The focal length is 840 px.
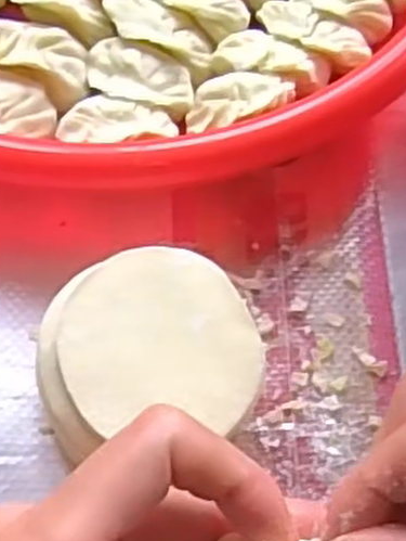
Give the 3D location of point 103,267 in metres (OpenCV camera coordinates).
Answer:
(-0.029, -0.001, 0.250)

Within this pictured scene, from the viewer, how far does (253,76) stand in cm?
29.1

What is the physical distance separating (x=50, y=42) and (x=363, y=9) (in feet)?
0.37

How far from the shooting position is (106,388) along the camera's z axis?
0.23m

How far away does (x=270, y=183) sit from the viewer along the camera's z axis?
0.30 meters

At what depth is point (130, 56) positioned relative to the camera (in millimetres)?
296

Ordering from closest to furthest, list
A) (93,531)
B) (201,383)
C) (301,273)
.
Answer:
(93,531) < (201,383) < (301,273)

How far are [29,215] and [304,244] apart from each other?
0.10 metres

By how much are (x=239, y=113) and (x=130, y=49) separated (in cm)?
4.8

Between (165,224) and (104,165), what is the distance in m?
0.04

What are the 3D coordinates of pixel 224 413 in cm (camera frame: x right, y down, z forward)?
(0.6, 4.0, 23.4)

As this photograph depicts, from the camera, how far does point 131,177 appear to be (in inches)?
10.58

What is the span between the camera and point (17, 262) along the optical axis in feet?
0.95

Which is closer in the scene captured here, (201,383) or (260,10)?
(201,383)

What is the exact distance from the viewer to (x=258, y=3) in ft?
1.04

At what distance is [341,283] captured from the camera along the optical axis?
0.28 m

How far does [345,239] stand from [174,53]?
0.291 ft

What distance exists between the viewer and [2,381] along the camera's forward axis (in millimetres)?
270

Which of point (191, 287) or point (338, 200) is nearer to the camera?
point (191, 287)

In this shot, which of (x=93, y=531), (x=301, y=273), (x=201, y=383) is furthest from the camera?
(x=301, y=273)

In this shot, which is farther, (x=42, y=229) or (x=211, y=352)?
(x=42, y=229)

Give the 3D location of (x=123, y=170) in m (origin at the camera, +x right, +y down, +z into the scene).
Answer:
(-0.025, -0.031, 0.267)

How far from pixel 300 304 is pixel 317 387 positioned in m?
0.03
